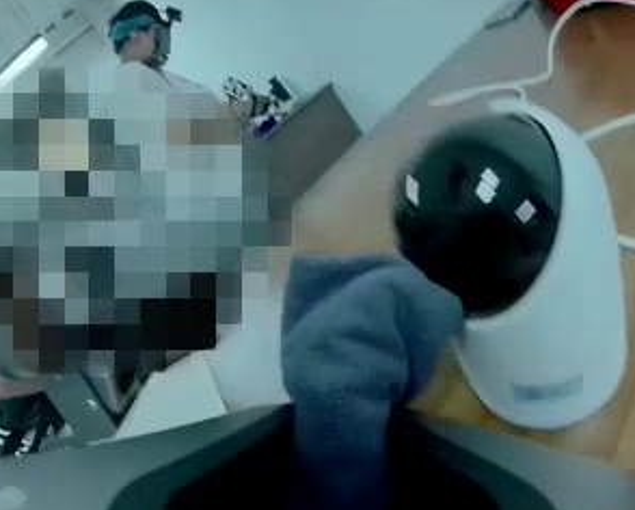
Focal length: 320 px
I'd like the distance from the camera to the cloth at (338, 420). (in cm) About 8.6 centimeters.
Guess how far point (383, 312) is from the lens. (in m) The camera is 0.101 meters from point (383, 312).
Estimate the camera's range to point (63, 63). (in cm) About 280.1 centimeters.
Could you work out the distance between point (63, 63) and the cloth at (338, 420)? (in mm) About 4447 millimeters.
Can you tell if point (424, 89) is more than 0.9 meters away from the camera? No.
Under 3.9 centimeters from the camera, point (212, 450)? No.
